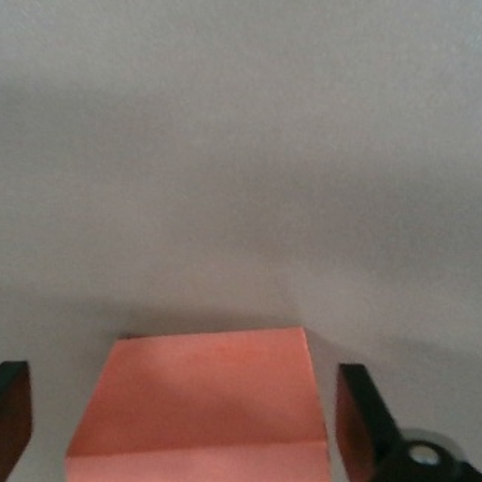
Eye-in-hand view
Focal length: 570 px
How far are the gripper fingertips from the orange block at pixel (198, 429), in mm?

25 mm

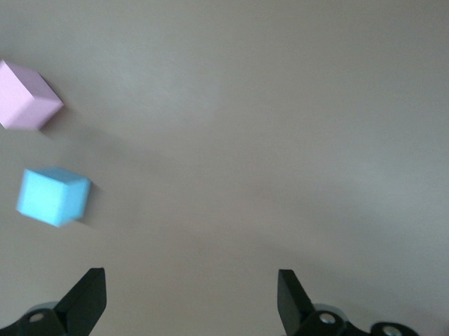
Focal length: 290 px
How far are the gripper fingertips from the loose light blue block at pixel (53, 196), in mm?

303 mm

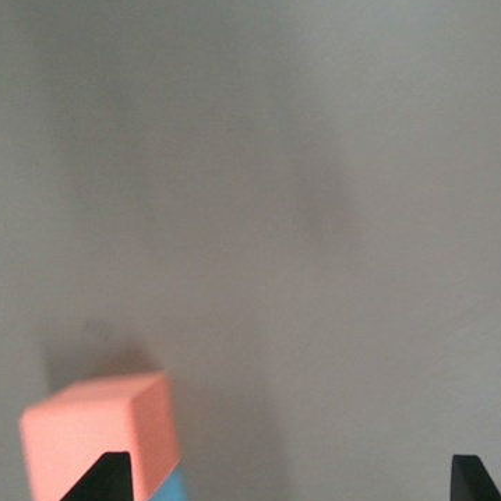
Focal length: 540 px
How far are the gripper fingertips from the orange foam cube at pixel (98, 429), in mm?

167 mm

